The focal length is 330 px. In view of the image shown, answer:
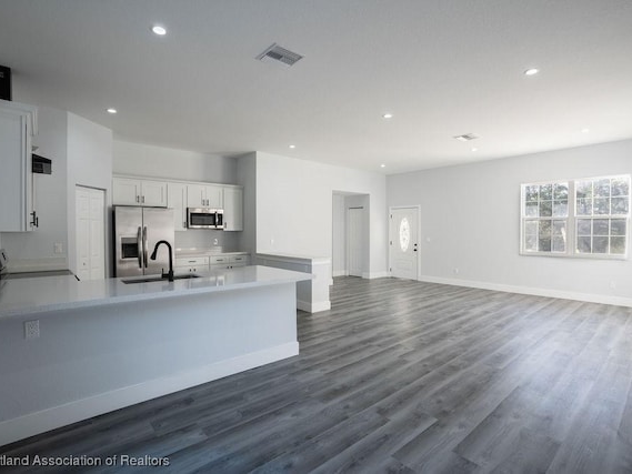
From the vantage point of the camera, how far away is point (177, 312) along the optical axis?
9.25 ft

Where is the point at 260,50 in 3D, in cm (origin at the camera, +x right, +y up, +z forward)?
(-49, 165, 295)

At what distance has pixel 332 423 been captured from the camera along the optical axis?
2324 millimetres

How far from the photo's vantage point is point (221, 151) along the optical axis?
22.1ft

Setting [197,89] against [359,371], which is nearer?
[359,371]

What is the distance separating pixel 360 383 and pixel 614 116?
5025 millimetres

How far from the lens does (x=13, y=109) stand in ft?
8.09

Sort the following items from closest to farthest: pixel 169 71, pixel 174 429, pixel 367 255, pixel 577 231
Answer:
1. pixel 174 429
2. pixel 169 71
3. pixel 577 231
4. pixel 367 255

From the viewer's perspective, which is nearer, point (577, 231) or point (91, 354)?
point (91, 354)

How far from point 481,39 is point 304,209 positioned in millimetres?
5282

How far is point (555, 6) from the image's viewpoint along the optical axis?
2.29 m

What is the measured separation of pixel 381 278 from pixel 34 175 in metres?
7.59

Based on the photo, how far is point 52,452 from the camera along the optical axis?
204cm

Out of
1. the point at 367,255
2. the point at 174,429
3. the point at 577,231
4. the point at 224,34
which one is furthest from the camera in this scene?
the point at 367,255

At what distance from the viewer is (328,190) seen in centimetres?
815

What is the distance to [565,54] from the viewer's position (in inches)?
115

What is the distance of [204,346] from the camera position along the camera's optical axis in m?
2.97

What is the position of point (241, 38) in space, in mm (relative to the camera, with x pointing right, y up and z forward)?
(-613, 1645, 2763)

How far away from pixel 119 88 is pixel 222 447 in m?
3.78

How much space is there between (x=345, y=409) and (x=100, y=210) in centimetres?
487

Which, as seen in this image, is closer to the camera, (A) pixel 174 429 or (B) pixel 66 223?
(A) pixel 174 429

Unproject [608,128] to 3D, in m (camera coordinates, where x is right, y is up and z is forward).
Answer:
(4.53, 1.68, 5.04)

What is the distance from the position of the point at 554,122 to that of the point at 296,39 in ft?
13.7
